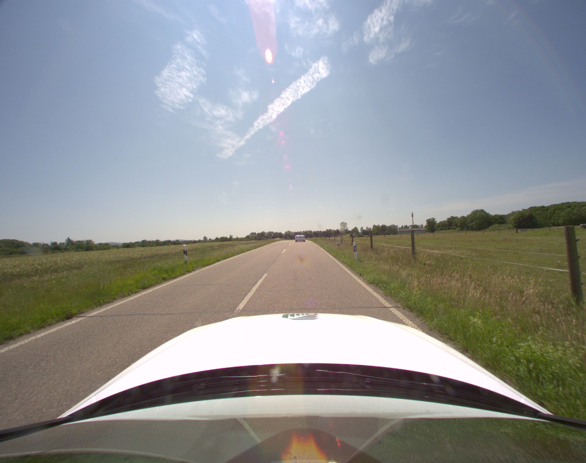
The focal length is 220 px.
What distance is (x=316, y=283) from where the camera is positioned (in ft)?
20.9

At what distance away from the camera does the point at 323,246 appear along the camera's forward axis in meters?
20.1

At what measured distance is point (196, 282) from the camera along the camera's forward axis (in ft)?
22.7

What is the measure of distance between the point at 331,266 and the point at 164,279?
6.15 meters

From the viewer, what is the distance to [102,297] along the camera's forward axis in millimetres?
5177

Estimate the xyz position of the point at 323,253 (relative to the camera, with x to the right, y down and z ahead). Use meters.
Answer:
(1.77, 1.54, 14.83)

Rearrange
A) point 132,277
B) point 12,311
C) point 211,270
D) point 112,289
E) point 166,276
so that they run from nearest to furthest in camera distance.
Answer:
1. point 12,311
2. point 112,289
3. point 132,277
4. point 166,276
5. point 211,270

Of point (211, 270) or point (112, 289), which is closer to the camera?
point (112, 289)

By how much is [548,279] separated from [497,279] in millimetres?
1532

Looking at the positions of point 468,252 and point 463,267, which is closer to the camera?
point 463,267

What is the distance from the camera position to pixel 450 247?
517 inches

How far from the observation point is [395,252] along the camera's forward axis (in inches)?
403

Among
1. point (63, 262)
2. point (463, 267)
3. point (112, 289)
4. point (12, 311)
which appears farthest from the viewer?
point (63, 262)

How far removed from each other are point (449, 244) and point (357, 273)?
1112cm

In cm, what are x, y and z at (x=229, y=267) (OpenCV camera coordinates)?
(-294, 162, 959)

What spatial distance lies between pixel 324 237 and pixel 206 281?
30326 mm

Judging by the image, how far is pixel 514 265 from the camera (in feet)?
22.9

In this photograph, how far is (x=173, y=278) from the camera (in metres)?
7.79

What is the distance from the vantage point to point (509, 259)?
7.99 metres

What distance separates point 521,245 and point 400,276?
1053cm

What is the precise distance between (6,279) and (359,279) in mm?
13418

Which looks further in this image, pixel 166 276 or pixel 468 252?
pixel 468 252

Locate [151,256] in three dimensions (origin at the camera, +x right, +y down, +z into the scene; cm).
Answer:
(-1151, 205, 1729)
